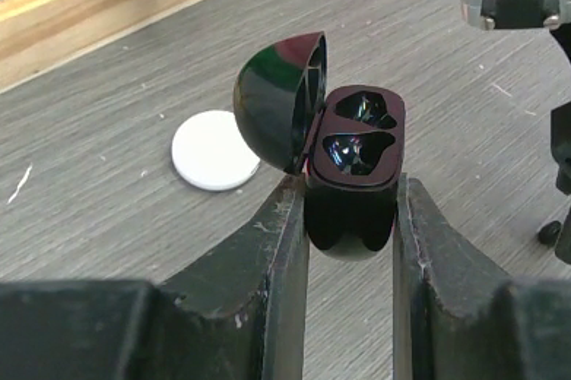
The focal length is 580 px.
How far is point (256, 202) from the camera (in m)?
0.32
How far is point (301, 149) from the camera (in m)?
0.12
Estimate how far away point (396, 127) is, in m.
0.13
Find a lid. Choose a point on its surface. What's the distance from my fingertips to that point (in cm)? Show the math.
Where the fingertips would meet: at (345, 189), depth ≈ 14.9 cm
Lid: at (281, 85), depth ≈ 12.1 cm
Forward = object depth - fingertip depth = 12.1 - 14.9 = -2.8 cm
Right of the fingertips ≈ -1.3 cm
Down from the fingertips ≈ -2.5 cm
Straight-line distance = √(forward² + right² + down²) = √((-2.8)² + (-1.3)² + (-2.5)²) = 4.0 cm
